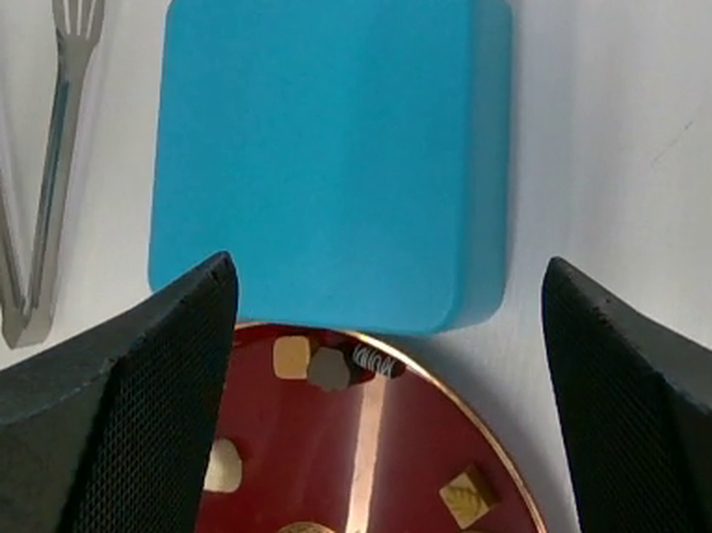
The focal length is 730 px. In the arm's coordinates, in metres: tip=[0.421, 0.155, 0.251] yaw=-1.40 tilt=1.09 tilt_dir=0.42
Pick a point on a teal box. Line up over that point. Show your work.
Teal box: at (333, 112)
Where the gripper would land: (596, 297)
Error right in the image ~ -0.109 m
Error up in the image ~ 0.089 m
Image right, in the arm's axes = (cos(yaw), sin(yaw)) = (cos(-1.40), sin(-1.40)) = (0.170, -0.985)
Image up, in the arm's axes = (-sin(yaw), cos(yaw)) = (0.985, 0.170)
Move = error right * image right + error up * image up = -0.109 * (0.170, -0.985) + 0.089 * (0.985, 0.170) = (0.069, 0.122) m
New position = tip + move = (0.421, 0.155) + (0.069, 0.122) = (0.490, 0.277) m
Length of the move = sqrt(0.069**2 + 0.122**2) = 0.140 m
Lined up to begin with (within 0.02 m)? 0.140 >= 0.02, so no
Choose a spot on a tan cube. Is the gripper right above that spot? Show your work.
Tan cube: at (469, 496)
Where the gripper would land: (596, 297)
Error right in the image ~ -0.064 m
Error up in the image ~ -0.098 m
Image right, in the arm's axes = (cos(yaw), sin(yaw)) = (cos(-1.40), sin(-1.40)) = (0.170, -0.985)
Image up, in the arm's axes = (-sin(yaw), cos(yaw)) = (0.985, 0.170)
Move = error right * image right + error up * image up = -0.064 * (0.170, -0.985) + (-0.098) * (0.985, 0.170) = (-0.107, 0.046) m
New position = tip + move = (0.421, 0.155) + (-0.107, 0.046) = (0.314, 0.201) m
Length of the move = sqrt((-0.107)**2 + 0.046**2) = 0.116 m
Lined up (within 0.02 m)? 0.116 >= 0.02, so no
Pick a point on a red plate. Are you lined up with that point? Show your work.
Red plate: at (337, 507)
Where the gripper would land: (596, 297)
Error right in the image ~ -0.146 m
Error up in the image ~ -0.115 m
Image right, in the arm's axes = (cos(yaw), sin(yaw)) = (cos(-1.40), sin(-1.40)) = (0.170, -0.985)
Image up, in the arm's axes = (-sin(yaw), cos(yaw)) = (0.985, 0.170)
Move = error right * image right + error up * image up = -0.146 * (0.170, -0.985) + (-0.115) * (0.985, 0.170) = (-0.138, 0.124) m
New position = tip + move = (0.421, 0.155) + (-0.138, 0.124) = (0.283, 0.279) m
Length of the move = sqrt((-0.138)**2 + 0.124**2) = 0.186 m
Lined up (within 0.02 m)? 0.186 >= 0.02, so no
